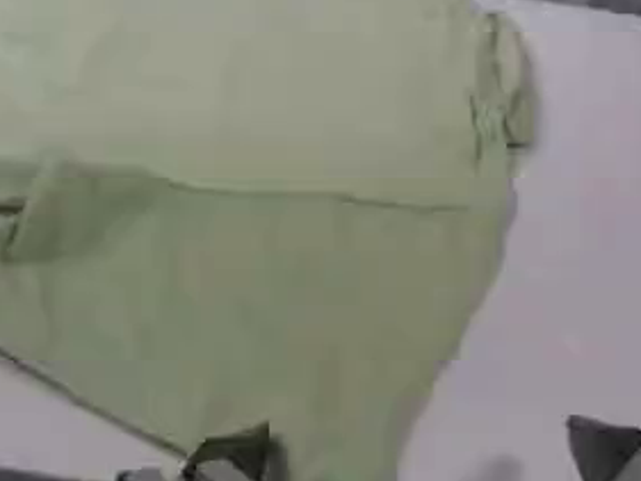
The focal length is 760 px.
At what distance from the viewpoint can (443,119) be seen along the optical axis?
44.4 cm

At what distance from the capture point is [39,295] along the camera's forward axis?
11.11 inches

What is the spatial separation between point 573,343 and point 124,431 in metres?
0.165

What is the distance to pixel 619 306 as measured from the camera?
0.998 ft

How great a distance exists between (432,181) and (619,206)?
98 mm

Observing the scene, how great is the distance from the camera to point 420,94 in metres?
0.471

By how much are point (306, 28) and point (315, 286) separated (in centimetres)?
30.7

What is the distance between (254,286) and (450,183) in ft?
0.426

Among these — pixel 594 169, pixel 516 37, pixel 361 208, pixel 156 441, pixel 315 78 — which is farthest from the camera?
pixel 516 37

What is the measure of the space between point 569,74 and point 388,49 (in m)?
0.130

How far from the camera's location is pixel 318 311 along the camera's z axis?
0.287m

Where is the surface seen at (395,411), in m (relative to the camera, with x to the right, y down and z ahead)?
(0.025, 0.056, 0.246)

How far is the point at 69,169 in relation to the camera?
13.21 inches

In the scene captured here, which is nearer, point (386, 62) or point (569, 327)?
point (569, 327)

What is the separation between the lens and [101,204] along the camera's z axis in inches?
13.03

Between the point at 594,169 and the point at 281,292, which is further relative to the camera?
the point at 594,169

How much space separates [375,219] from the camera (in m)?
0.344

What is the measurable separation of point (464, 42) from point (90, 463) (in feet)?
1.421

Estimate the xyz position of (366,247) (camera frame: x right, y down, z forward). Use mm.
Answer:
(20, 3, 325)

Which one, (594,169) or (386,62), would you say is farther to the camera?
(386,62)

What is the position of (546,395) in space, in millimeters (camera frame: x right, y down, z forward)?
(80, 54, 257)

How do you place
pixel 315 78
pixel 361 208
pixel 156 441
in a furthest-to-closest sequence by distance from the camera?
1. pixel 315 78
2. pixel 361 208
3. pixel 156 441

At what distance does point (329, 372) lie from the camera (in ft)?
0.849
